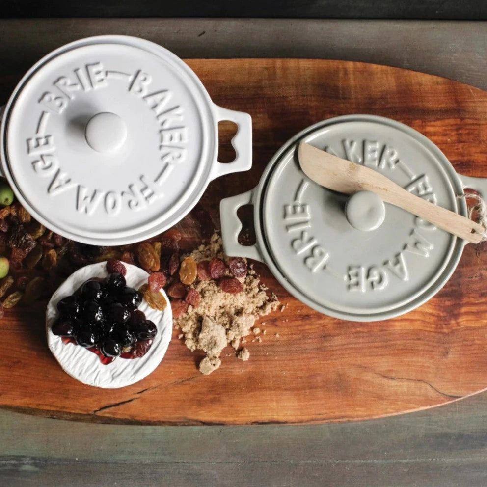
**Can I get the width of the lid knob on white baker seen at (105,132)?
Options: 16 mm | 27 mm**
27 mm

**Can I get the width of the brown sugar pile seen at (222,311)?
Options: 9 mm | 34 mm | 69 mm | 17 mm**
69 mm

**Can I get the width of the round brie cheese wheel seen at (90,359)?
Options: 437 mm | 44 mm | 95 mm | 203 mm**
95 mm

**Can I get the width of the gray ceramic lid seen at (348,249)?
Options: 70 mm | 148 mm**
148 mm

**How far back from the lens is the round brie cheese wheel seen at (90,359)?
Options: 1769 mm | 3172 mm | 986 mm | 550 mm**
550 mm

**longest dimension the brown sugar pile seen at (222,311)
Options: 50 mm | 108 mm**
108 mm

**Need to know how long the baker handle seen at (236,227) is before moving on.
Options: 156 mm | 68 mm | 103 mm | 45 mm**
45 mm

